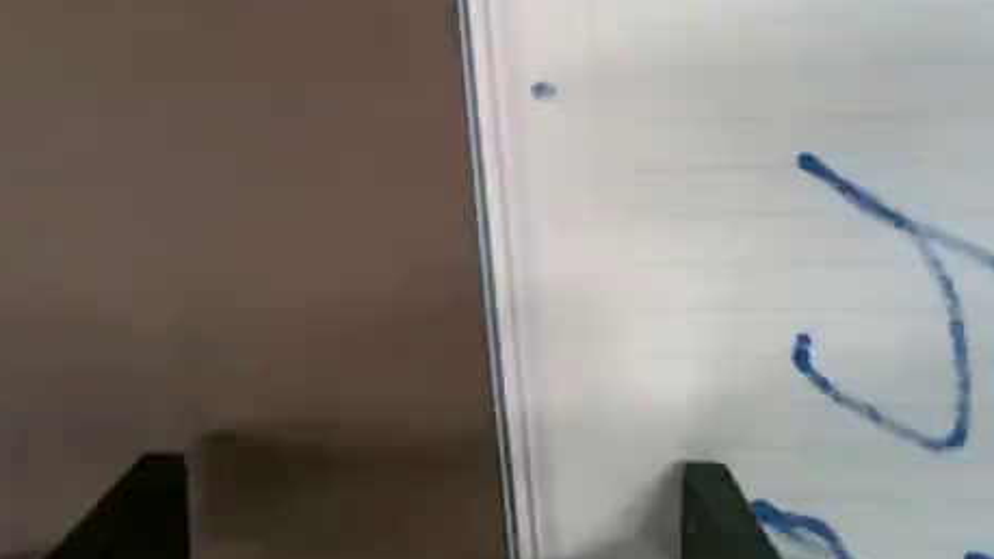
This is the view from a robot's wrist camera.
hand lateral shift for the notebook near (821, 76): right: 64 millimeters
